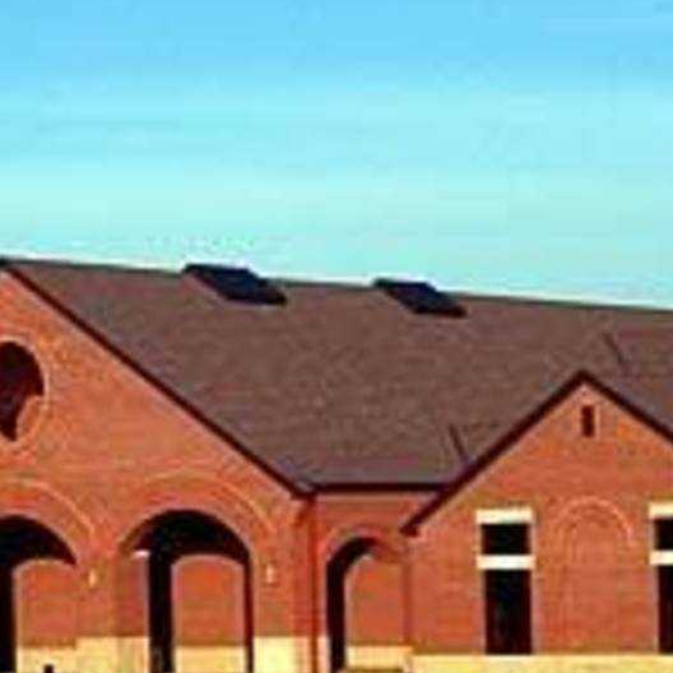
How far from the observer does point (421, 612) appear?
57374 mm

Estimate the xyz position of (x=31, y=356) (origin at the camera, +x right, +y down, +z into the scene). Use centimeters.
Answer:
(-650, 42, 6636)

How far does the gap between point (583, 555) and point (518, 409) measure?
14368 millimetres

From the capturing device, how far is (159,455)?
63803mm

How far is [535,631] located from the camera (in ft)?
182

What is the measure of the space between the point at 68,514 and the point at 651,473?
15.7 m

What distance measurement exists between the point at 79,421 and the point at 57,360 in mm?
1371

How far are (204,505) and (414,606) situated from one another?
7.20m

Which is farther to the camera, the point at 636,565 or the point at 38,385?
the point at 38,385

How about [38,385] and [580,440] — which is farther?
[38,385]

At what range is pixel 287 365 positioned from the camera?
6668 cm

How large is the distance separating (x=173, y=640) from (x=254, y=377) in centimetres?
587

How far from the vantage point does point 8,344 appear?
66.4 metres

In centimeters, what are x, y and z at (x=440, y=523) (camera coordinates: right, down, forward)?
(191, 343, 5727)

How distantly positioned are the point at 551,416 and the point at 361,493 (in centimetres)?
790

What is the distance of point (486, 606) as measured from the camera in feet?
185

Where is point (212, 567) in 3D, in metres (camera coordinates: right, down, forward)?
(-2.63, 4.90, 65.93)

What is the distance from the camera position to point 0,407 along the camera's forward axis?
67.6 meters

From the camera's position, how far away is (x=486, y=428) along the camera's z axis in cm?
6736

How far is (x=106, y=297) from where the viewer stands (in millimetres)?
66879
